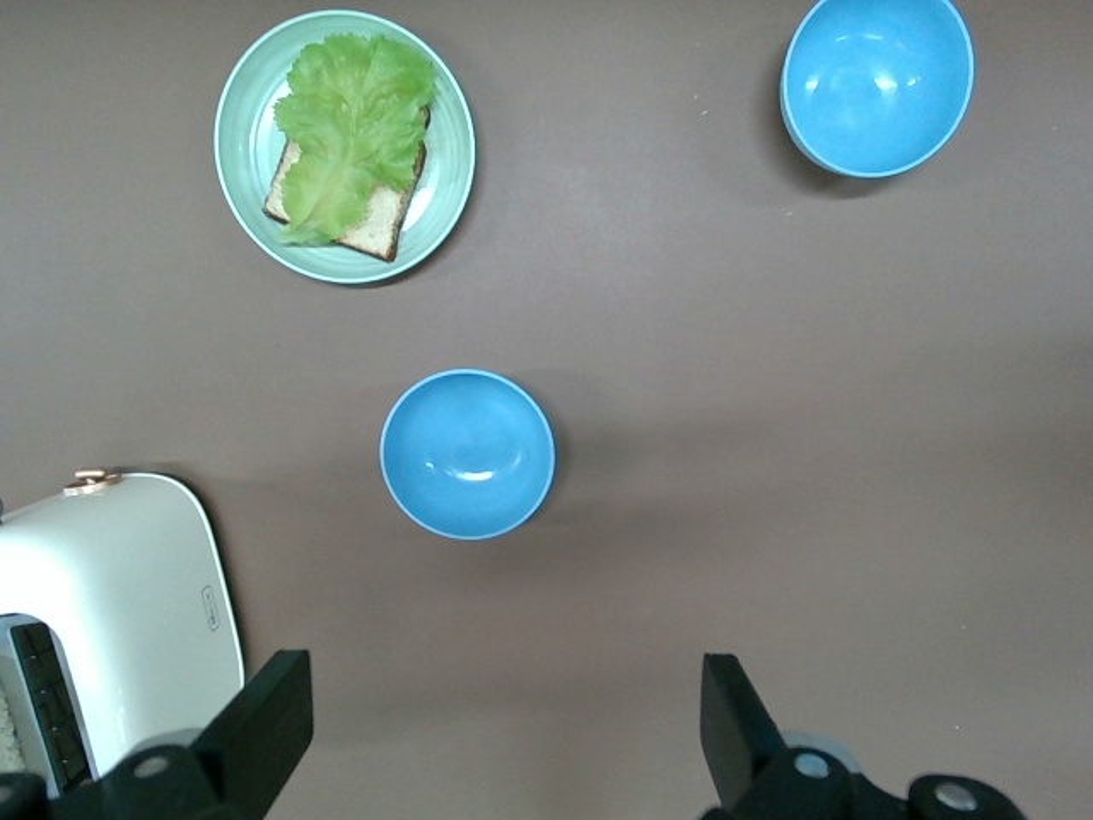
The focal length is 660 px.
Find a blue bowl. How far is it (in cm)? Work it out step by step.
Location: (465, 443)
Edges: (381, 454), (554, 454)
Size in the image = 554 − 381 = 173 px
True size ≈ 13.5 cm
Depth = focal length × true size / size in the image = 660 × 13.5 / 173 = 51.5 cm
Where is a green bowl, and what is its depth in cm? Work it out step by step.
Location: (248, 140)
Edges: (248, 50), (440, 242)
Size in the image = √((440 − 248)² + (242 − 50)²) = 272 px
True size ≈ 20.1 cm
Depth = focal length × true size / size in the image = 660 × 20.1 / 272 = 48.8 cm
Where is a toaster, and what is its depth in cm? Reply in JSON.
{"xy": [120, 636], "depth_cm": 43.8}
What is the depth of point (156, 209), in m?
0.534
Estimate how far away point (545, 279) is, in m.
0.540
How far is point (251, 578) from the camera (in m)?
0.585
